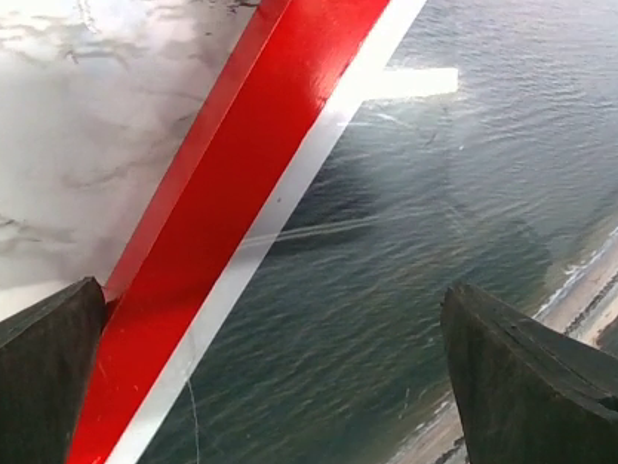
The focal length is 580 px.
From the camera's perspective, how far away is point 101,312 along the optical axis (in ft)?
0.473

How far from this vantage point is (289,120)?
0.450ft

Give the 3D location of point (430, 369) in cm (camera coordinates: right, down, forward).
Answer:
(4.7, 5.3, 22.4)

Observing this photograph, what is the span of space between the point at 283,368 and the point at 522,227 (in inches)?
3.76

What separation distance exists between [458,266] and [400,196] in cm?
3.9

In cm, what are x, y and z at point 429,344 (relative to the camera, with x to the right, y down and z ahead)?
(4.4, 4.2, 21.6)

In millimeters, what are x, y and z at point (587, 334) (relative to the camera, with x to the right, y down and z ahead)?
(116, 43, 243)

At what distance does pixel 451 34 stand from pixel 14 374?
132mm

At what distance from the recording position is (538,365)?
3.66 inches

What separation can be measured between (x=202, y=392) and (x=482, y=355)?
107mm

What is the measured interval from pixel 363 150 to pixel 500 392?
0.266 ft

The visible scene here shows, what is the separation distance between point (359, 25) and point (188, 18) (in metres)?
0.040

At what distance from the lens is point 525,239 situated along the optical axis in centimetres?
20.4

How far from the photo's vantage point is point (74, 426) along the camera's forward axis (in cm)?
12.7

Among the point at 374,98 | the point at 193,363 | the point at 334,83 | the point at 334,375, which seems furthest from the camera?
the point at 334,375

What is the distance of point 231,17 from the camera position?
0.138 m

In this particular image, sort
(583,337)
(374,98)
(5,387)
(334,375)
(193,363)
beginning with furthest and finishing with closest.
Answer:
(583,337), (334,375), (193,363), (374,98), (5,387)

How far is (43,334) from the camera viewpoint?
11.1 centimetres

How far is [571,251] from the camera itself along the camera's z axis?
0.701ft

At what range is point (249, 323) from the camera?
0.609 feet

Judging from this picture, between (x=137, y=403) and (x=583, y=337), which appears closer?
(x=137, y=403)

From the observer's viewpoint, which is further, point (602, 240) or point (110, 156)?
point (602, 240)

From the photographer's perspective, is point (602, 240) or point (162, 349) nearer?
point (162, 349)
